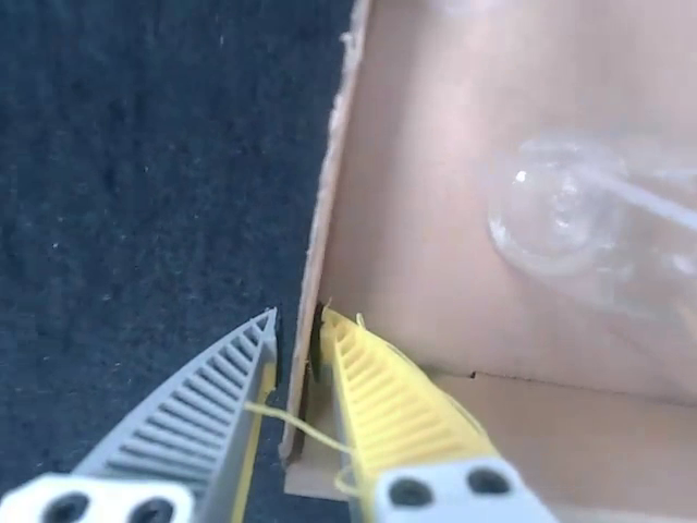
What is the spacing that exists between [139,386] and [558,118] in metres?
0.140

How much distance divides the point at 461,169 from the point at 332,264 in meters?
0.044

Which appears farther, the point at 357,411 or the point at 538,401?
the point at 538,401

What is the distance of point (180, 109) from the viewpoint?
0.437 feet

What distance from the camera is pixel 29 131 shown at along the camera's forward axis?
133mm

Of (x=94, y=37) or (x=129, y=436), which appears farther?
(x=94, y=37)

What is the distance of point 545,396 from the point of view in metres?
0.145

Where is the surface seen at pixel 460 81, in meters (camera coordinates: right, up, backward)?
(0.032, 0.045, -0.129)

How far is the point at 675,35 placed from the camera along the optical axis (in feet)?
0.415

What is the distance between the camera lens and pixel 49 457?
0.503 ft

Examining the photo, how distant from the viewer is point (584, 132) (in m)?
0.132

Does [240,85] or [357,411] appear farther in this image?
[240,85]

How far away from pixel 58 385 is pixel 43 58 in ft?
0.303

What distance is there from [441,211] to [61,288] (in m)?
0.110

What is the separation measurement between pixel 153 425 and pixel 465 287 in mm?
91

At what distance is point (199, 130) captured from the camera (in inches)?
5.28

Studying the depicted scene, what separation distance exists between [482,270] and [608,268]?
3.5 centimetres

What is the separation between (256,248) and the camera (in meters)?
0.141

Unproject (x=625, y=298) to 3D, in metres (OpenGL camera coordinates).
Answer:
(0.083, -0.012, -0.143)

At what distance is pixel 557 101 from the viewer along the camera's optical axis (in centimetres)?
13.0

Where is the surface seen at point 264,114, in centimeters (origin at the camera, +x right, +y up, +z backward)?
(-1.9, 3.8, -13.3)
